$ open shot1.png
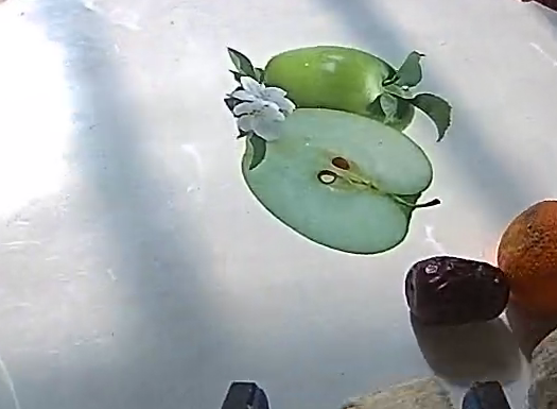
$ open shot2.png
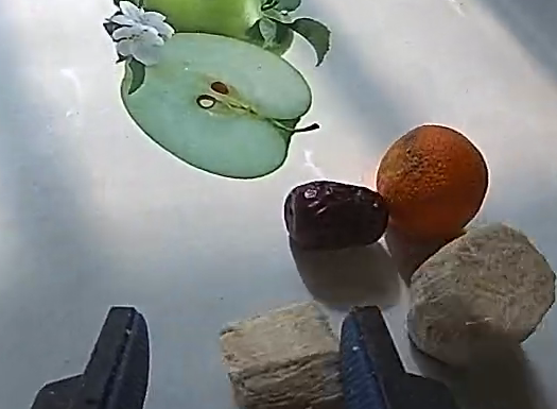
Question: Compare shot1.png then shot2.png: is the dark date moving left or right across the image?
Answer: Left

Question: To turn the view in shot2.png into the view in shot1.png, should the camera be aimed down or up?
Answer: Up

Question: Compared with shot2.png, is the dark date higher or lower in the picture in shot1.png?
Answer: Lower

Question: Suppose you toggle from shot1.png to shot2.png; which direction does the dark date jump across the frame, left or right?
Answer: Left

